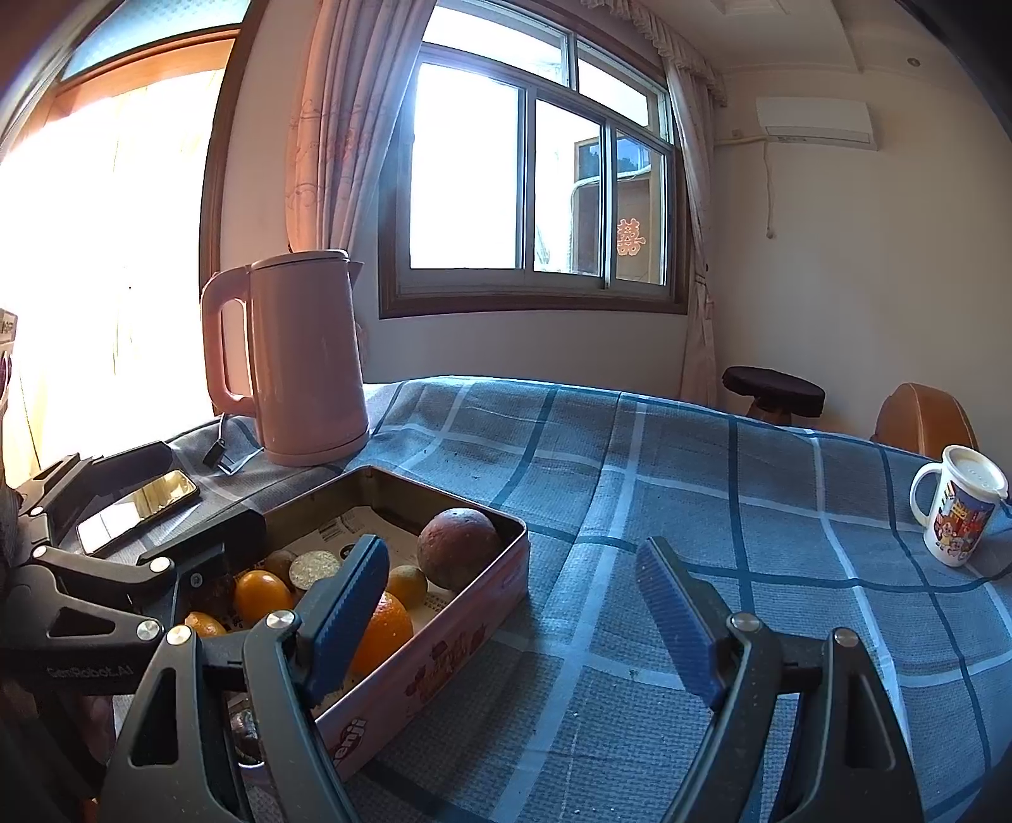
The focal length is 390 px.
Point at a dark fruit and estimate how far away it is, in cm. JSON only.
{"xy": [458, 544], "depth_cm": 20.6}
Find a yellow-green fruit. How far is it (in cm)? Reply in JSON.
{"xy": [405, 581], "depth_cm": 20.9}
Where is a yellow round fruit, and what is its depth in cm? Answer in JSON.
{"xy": [261, 592], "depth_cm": 17.1}
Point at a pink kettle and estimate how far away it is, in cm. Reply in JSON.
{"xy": [307, 404], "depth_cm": 37.5}
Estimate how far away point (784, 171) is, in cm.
151.1
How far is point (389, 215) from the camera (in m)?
1.01
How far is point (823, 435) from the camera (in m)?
0.33
